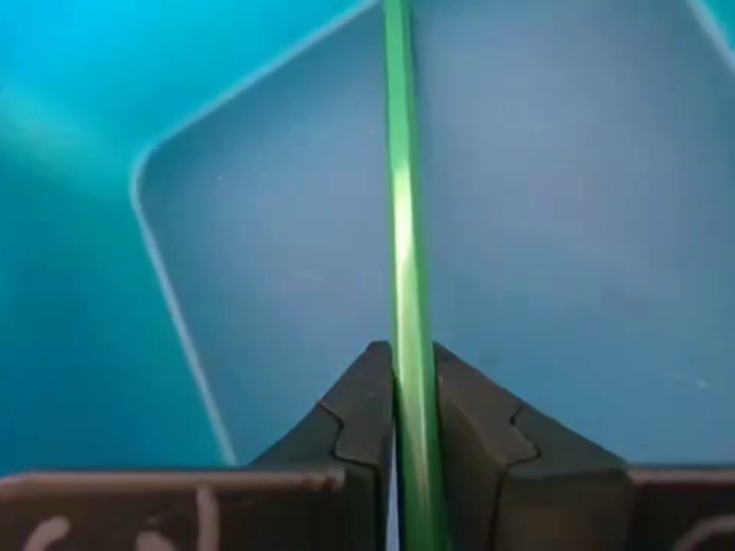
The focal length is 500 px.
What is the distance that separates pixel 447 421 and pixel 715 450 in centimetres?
7.9

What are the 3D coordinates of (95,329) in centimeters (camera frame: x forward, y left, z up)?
(13.6, 7.6, -1.5)

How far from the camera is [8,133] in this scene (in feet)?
0.427

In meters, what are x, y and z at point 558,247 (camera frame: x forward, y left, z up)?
(0.130, -0.050, 0.007)

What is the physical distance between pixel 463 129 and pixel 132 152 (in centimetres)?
10.9

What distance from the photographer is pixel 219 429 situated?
15.3cm

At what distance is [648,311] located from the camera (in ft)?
0.401

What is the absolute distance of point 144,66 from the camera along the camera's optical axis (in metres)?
0.144

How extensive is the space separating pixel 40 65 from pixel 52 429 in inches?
3.67

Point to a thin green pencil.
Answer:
[401,230]

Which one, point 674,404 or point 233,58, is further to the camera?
point 233,58

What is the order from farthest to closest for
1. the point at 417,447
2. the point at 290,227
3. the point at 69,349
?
the point at 290,227 → the point at 69,349 → the point at 417,447

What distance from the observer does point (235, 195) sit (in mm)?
159

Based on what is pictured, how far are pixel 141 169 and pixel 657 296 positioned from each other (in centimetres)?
16.2

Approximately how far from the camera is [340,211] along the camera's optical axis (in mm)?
148

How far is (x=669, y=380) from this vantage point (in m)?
0.120

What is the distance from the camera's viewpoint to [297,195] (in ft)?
0.501

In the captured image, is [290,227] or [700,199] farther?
[290,227]
